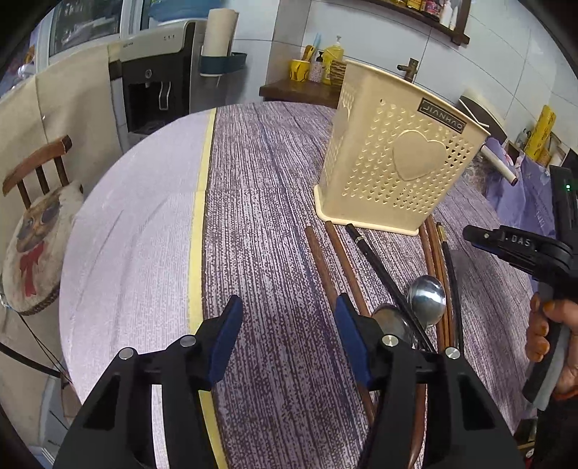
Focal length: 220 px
The camera is separated from the spot at x=125, y=306 by 13.0 cm.
As for the spot at x=160, y=201 and the spot at x=303, y=363, the farther away is the spot at x=160, y=201.
The spot at x=125, y=306 lies at a distance from the spot at x=303, y=363 of about 14.0 cm.
Out of the spot at x=334, y=323 and the spot at x=163, y=173, the one further from the camera is the spot at x=163, y=173.
Taking depth into account, the spot at x=427, y=240 and the spot at x=160, y=201 are 31.3 cm apart.
Between the spot at x=457, y=327 and the spot at x=427, y=240, the object deeper in the scene is the spot at x=427, y=240.
